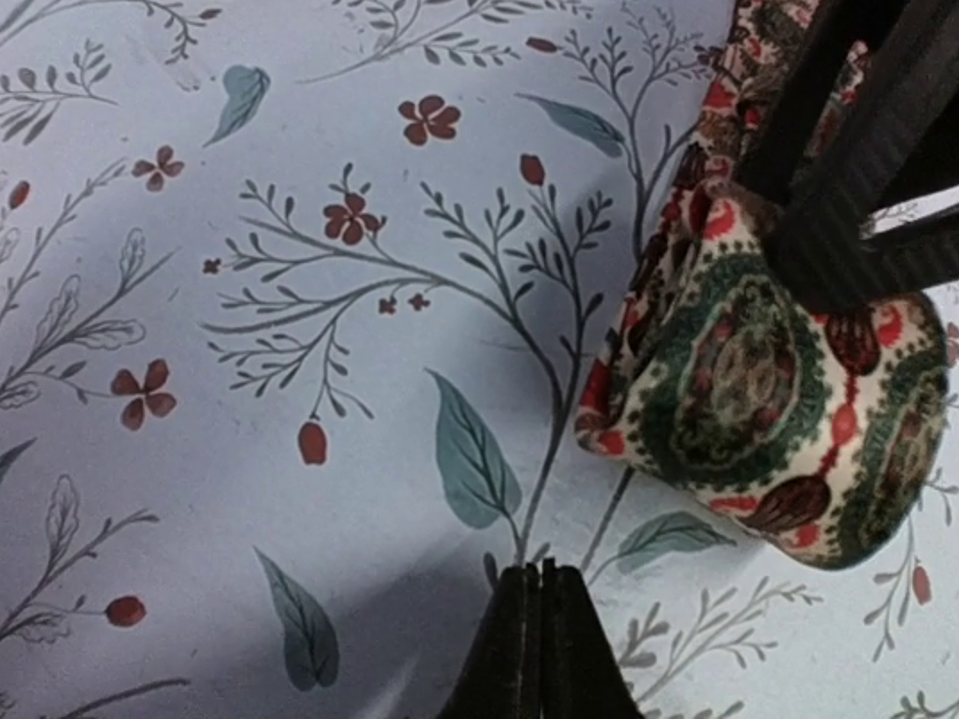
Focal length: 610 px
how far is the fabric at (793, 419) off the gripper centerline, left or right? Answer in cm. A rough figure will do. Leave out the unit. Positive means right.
+4
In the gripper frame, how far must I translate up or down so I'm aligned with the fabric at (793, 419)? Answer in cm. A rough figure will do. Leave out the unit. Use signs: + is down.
-3
